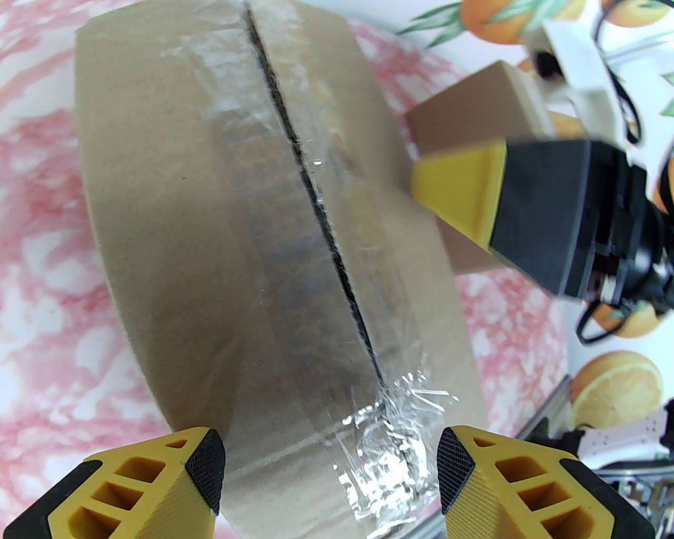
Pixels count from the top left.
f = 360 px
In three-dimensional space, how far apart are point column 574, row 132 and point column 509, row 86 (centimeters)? Around 53.6 cm
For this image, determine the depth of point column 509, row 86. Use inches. Around 12.1 in
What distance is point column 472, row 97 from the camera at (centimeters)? Around 35.1 cm
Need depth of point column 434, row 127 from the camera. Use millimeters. Around 407 mm
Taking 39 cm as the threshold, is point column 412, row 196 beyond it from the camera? No
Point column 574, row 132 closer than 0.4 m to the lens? No
